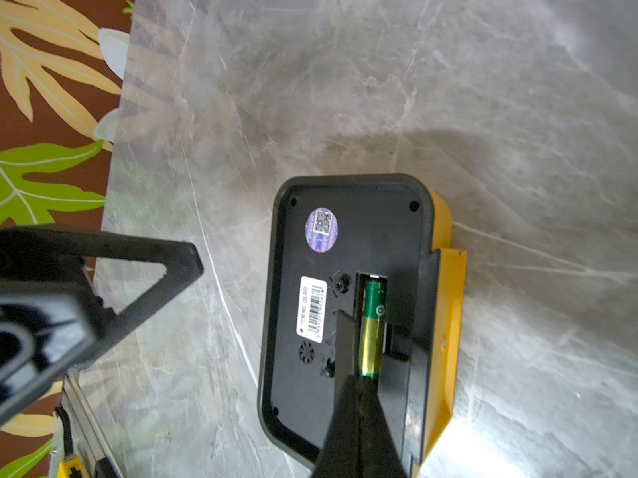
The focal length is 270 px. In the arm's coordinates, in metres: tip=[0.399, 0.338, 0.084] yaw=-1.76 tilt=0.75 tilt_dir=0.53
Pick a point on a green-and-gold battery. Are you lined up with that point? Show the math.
Green-and-gold battery: at (370, 326)
Where the gripper would land if lowered vertically: (393, 362)
Offset right in the picture: about -0.011 m
Offset up in the picture: about 0.013 m
Picture right, in the arm's axes = (cos(yaw), sin(yaw)) = (cos(-1.76), sin(-1.76)) = (-0.188, -0.982)
Picture up, in the arm's axes = (-sin(yaw), cos(yaw)) = (0.982, -0.188)
Move = offset right * picture right + offset up * picture up = -0.011 * (-0.188, -0.982) + 0.013 * (0.982, -0.188) = (0.015, 0.008) m
Goal = tip + move = (0.399, 0.338) + (0.015, 0.008) = (0.414, 0.346) m
Length of the move = sqrt(0.015^2 + 0.008^2) = 0.017 m
Lined up (within 0.02 m)? 0.017 < 0.02, so yes
